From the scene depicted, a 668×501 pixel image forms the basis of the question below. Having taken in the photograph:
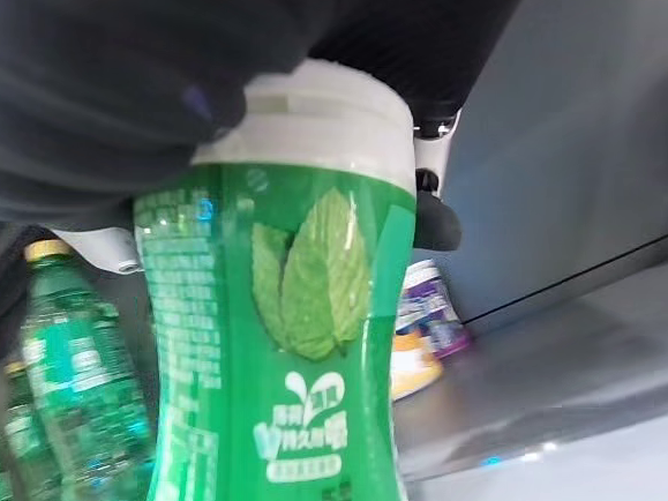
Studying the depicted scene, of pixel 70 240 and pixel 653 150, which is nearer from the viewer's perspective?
pixel 70 240

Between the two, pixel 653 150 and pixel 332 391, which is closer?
pixel 332 391

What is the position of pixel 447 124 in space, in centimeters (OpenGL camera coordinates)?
(2.9, 3.2, -9.4)

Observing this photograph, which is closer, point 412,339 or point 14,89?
point 14,89

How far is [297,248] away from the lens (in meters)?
0.063

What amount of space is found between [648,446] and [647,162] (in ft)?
0.931

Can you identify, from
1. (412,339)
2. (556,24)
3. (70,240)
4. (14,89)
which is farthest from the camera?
(556,24)

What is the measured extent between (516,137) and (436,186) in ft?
0.948

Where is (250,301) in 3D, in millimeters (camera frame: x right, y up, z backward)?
(-15, -9, -64)

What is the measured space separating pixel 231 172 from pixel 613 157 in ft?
1.215

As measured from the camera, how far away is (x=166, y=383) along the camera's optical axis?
0.237ft

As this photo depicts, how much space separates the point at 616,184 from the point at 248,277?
36.7 cm

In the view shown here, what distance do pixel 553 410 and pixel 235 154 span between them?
15.0 centimetres

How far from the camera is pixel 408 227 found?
8.0 centimetres

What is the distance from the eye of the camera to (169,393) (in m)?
0.072

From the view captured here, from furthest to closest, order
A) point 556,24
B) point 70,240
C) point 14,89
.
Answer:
point 556,24
point 70,240
point 14,89

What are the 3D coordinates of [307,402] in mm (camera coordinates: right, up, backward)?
(-5, -27, -65)

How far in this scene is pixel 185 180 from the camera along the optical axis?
0.212ft

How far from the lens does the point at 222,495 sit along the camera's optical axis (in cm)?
6.3

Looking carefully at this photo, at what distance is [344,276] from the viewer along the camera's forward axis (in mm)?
66

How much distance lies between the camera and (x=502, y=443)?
14.5 centimetres

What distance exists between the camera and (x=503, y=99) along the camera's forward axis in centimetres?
35.9

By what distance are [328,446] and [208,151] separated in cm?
5.7
